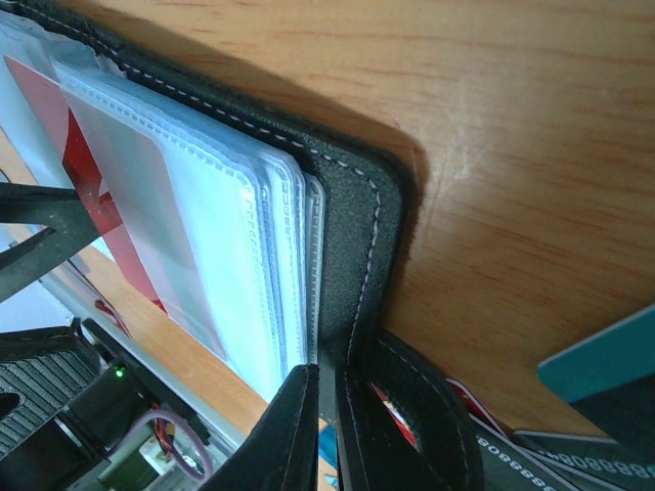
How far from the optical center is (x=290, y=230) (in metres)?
0.06

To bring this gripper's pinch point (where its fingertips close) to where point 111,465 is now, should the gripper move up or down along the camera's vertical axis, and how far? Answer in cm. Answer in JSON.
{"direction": "down", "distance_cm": 18.2}

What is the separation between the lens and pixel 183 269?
102 mm

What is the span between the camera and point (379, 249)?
0.06 metres

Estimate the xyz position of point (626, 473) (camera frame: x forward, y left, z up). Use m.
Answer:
(0.060, -0.046, -0.035)

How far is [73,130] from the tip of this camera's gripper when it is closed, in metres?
0.09

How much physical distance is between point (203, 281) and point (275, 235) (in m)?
0.04

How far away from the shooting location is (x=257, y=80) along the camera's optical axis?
0.06 metres

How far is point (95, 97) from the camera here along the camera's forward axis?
0.08m

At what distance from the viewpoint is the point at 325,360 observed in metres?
0.09

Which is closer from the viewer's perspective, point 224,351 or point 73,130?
point 73,130

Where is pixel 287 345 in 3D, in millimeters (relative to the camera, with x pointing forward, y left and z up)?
(90, 8, -23)

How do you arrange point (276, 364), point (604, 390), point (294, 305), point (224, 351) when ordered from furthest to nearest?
point (224, 351)
point (276, 364)
point (294, 305)
point (604, 390)

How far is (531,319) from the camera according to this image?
0.06 m

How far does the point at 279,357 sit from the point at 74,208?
8.9 cm

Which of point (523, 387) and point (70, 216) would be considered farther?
point (70, 216)

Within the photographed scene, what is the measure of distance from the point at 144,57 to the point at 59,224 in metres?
0.09

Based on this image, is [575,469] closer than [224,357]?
Yes

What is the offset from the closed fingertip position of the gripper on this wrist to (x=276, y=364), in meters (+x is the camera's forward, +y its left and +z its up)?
(0.003, 0.012, 0.004)

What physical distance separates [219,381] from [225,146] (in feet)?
0.61

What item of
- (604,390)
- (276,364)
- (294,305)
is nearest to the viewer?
(604,390)

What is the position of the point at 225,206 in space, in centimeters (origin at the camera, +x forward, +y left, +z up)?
(6.7, 1.6, 0.6)

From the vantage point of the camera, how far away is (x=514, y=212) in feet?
0.16

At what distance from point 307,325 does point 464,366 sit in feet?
0.10

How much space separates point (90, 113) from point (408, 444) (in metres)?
0.09

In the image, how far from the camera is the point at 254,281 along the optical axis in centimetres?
7.7

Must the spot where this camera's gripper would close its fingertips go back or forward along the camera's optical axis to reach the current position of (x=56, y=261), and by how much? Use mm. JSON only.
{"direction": "forward", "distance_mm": 45}
